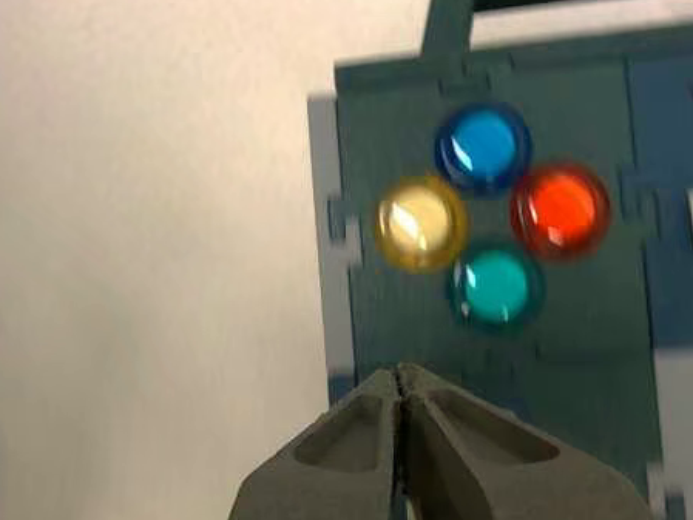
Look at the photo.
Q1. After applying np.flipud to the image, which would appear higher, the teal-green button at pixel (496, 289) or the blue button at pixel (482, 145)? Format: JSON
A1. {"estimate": "the teal-green button"}

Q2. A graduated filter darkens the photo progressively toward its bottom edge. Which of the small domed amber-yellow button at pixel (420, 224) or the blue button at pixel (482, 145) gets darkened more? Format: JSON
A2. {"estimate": "the small domed amber-yellow button"}

